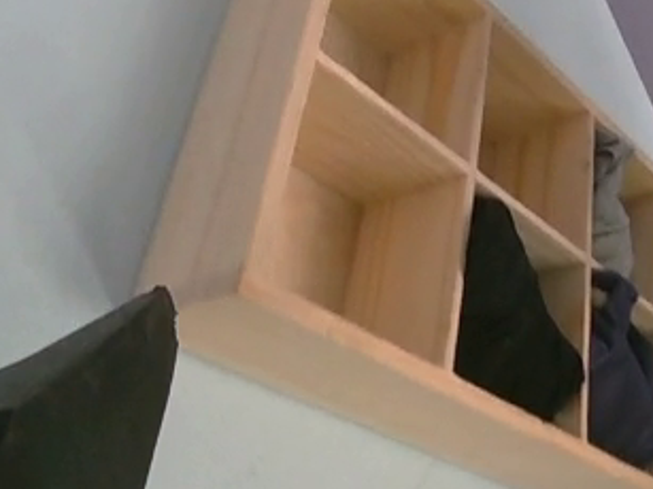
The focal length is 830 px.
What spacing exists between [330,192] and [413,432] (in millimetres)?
89

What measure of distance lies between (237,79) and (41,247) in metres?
0.075

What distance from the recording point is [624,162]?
0.354 meters

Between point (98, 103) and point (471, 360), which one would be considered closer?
point (98, 103)

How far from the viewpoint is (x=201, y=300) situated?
0.213 meters

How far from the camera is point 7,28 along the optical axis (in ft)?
0.788

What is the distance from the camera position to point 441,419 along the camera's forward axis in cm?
26.9

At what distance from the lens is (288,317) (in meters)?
0.212

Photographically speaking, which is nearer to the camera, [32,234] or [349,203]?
[32,234]

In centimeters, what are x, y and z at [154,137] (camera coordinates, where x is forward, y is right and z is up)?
(26.4, -5.2, 3.4)

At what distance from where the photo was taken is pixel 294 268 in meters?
0.282

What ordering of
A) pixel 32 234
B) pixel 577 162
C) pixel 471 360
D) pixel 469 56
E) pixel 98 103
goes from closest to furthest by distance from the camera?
pixel 32 234 < pixel 98 103 < pixel 471 360 < pixel 469 56 < pixel 577 162

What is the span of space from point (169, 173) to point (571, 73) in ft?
0.934

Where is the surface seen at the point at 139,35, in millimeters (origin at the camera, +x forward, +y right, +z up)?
(269, -58, 67)

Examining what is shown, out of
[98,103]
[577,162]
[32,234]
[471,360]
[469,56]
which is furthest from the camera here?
[577,162]

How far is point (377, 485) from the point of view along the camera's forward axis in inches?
11.42

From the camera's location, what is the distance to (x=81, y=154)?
0.810 feet

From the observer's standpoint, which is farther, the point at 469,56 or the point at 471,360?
the point at 469,56

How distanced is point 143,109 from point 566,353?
16.8 cm

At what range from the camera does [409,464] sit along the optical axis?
0.302 meters

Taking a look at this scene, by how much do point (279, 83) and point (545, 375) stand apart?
0.462 feet

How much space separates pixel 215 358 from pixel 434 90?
0.129m

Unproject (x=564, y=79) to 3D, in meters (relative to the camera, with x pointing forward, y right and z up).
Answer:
(0.341, 0.102, 0.071)
